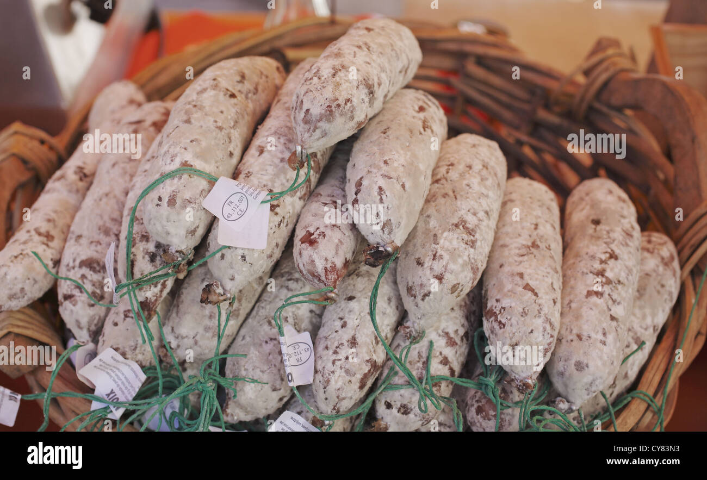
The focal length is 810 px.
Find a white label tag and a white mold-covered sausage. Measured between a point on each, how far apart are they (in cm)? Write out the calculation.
White label tag: pixel (113, 378), depth ≈ 49.7 cm
White mold-covered sausage: pixel (101, 225), depth ≈ 53.0 cm
Offset across the image ≈ 9.6 cm
Depth offset = 53.0 − 49.7 = 3.3 cm
Total distance = √(offset across the image² + depth offset²) = √(9.6² + 3.3²) = 10.2 cm
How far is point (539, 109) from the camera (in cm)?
76.1
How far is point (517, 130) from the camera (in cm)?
78.0
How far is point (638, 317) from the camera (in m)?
0.541
